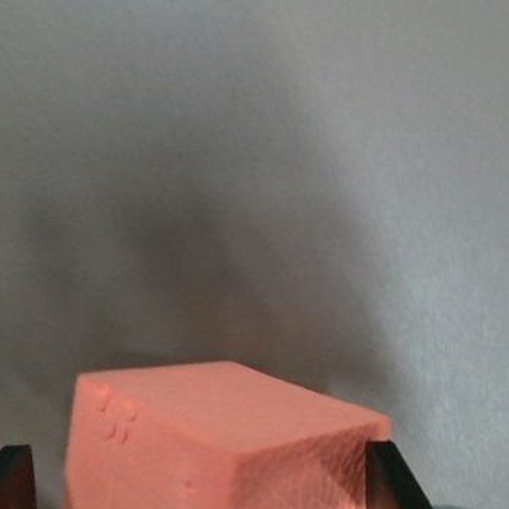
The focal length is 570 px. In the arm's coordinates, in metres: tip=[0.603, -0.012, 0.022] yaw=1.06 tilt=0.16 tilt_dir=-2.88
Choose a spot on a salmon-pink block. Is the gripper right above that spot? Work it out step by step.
Salmon-pink block: pixel (215, 479)
Going straight down, the gripper lands at: (200, 452)
Offset right in the picture ≈ 0.011 m
Offset up in the picture ≈ 0.012 m, ignoring height (the point only appears below the landing spot because of the viewpoint)
Picture right, in the arm's axes = (cos(yaw), sin(yaw)) = (cos(1.06), sin(1.06)) = (0.489, 0.872)
Picture up, in the arm's axes = (-sin(yaw), cos(yaw)) = (-0.872, 0.489)
Move = offset right * picture right + offset up * picture up = 0.011 * (0.489, 0.872) + 0.012 * (-0.872, 0.489) = (-0.005, 0.015) m
Target = tip + move = (0.603, -0.012) + (-0.005, 0.015) = (0.598, 0.003) m
Distance to move = sqrt((-0.005)^2 + 0.015^2) = 0.016 m
Lined up (within 0.02 m)? 0.016 < 0.02, so yes
